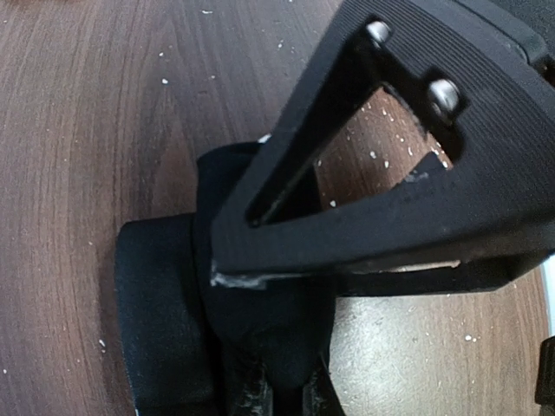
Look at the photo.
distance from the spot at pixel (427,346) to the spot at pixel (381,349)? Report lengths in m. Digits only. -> 0.033
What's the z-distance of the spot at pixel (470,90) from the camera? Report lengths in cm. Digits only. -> 3.4
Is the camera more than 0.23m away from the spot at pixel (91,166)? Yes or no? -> no
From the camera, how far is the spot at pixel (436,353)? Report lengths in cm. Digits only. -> 13.9
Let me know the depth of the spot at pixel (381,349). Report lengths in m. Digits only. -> 0.131
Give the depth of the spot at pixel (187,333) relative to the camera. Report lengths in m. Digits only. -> 0.088
